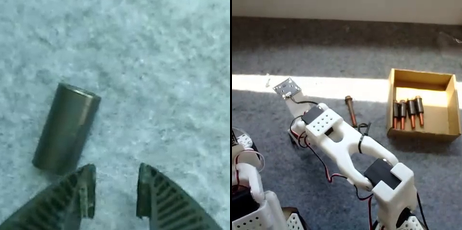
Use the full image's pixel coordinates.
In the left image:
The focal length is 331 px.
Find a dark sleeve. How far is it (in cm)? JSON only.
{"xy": [67, 128], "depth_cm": 12.4}
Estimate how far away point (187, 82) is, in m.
0.14
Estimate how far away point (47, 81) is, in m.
0.14
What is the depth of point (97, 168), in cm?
14.1
